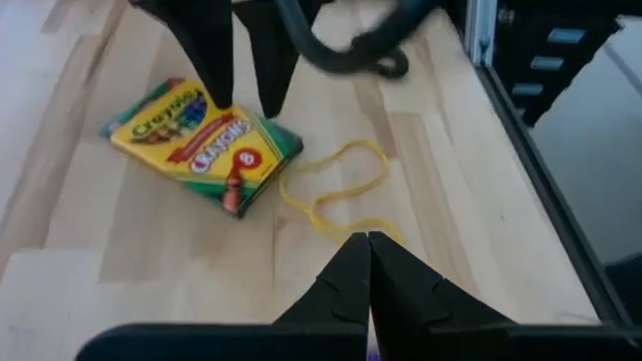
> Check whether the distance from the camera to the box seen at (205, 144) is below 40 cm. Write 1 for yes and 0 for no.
1
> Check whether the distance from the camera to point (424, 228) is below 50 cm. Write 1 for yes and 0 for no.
1
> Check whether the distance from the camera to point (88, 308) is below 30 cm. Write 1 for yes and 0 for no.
1
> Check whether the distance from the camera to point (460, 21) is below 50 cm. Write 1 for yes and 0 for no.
1
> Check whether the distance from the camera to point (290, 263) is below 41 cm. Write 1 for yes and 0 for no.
1
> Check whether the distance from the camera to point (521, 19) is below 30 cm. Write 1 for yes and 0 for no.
0
